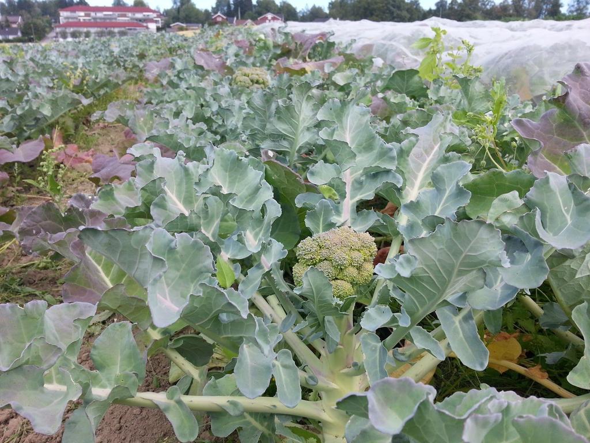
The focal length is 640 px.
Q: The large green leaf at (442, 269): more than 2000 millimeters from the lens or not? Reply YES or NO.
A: NO
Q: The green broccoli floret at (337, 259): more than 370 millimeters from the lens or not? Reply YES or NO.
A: YES
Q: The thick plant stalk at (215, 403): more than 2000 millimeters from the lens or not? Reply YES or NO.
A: NO
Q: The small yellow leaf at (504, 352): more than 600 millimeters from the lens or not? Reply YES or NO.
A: YES
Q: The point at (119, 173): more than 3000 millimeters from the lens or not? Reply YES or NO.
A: NO
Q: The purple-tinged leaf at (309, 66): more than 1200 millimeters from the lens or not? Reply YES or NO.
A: YES
